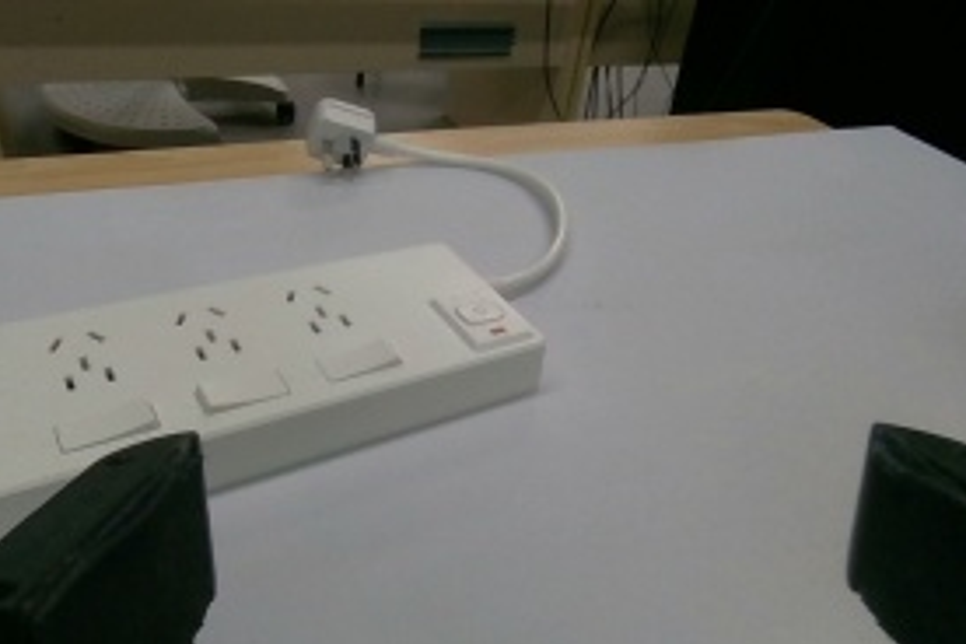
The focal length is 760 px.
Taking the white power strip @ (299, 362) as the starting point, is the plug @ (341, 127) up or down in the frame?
up
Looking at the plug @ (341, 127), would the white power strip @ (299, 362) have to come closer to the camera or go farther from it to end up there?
farther
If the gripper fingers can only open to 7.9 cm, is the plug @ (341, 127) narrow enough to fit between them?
yes
